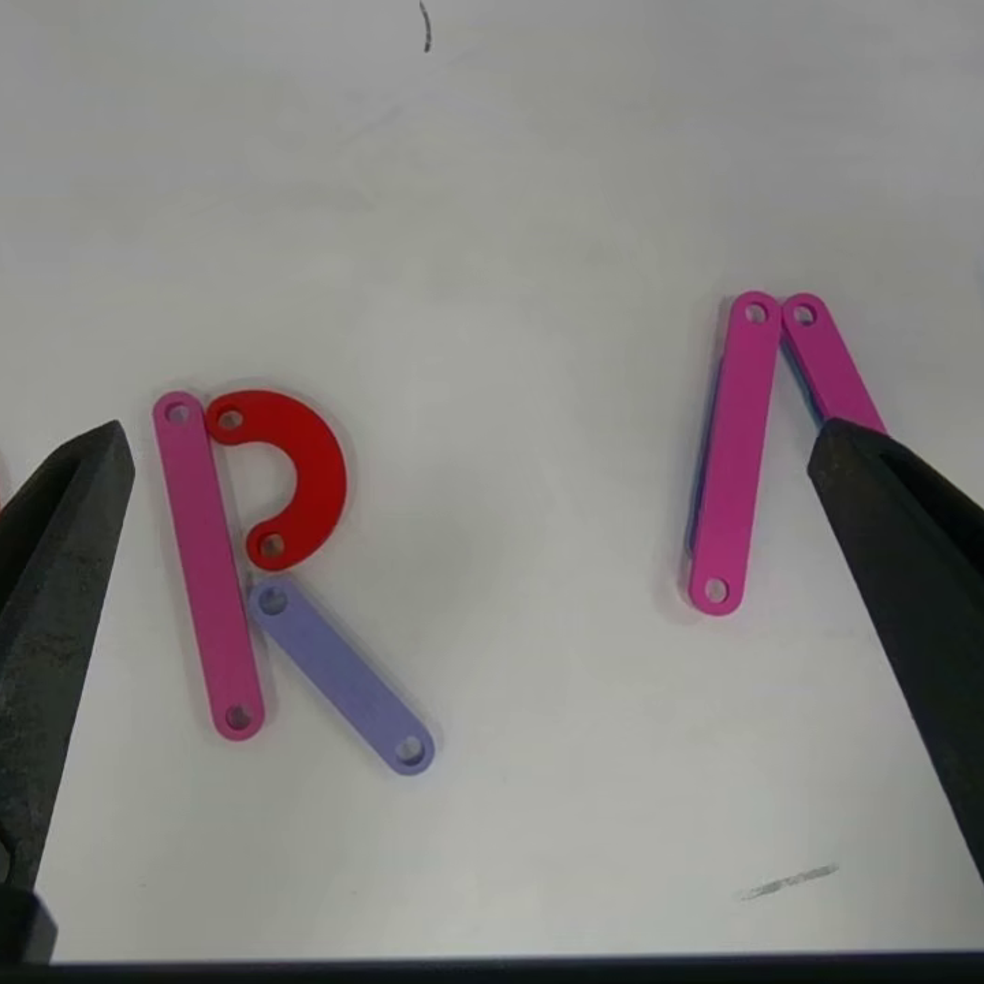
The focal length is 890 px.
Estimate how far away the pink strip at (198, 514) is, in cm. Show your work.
Real size ≈ 13.0 cm
Edge pixels: (174, 392), (243, 738)
Size in pixels = √((243 − 174)² + (738 − 392)²) = 353 px
Distance = focal length × real size / size in pixels = 890 × 13.0 / 353 = 32.8 cm
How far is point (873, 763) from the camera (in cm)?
32.4
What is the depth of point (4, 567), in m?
0.094
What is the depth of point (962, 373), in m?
0.368
